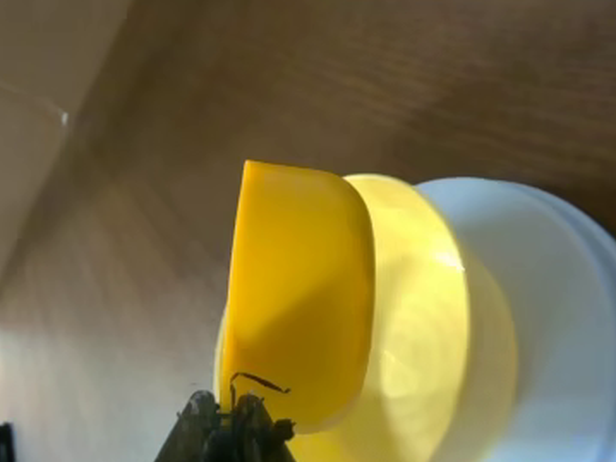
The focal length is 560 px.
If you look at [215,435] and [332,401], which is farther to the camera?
[332,401]

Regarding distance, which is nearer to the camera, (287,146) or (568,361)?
(568,361)

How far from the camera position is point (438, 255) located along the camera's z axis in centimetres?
21.8

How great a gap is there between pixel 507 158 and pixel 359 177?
0.310ft

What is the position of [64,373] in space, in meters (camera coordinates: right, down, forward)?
(-0.258, 0.151, 0.564)

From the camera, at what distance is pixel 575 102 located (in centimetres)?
25.5

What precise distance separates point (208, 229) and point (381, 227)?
0.24 meters

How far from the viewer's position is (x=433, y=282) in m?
0.22

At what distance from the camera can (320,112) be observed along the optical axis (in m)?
0.39

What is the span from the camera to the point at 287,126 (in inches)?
16.15

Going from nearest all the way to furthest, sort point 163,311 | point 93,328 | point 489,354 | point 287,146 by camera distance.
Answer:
point 489,354, point 287,146, point 163,311, point 93,328

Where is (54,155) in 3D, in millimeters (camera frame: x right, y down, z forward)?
(-423, -126, 879)

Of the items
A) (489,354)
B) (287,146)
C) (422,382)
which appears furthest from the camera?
(287,146)

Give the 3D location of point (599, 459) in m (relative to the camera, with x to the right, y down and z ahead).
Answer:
(0.083, 0.066, 0.175)

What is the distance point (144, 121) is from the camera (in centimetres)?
62.9

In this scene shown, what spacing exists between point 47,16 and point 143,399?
2.109 feet

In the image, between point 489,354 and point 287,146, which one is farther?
point 287,146

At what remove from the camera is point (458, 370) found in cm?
15.4

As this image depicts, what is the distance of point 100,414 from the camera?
475 millimetres

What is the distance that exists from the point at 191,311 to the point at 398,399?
23.8cm

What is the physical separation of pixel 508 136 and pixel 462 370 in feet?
0.50

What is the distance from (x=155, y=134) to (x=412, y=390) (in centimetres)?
46.1

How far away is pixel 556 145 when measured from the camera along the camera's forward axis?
0.25 metres
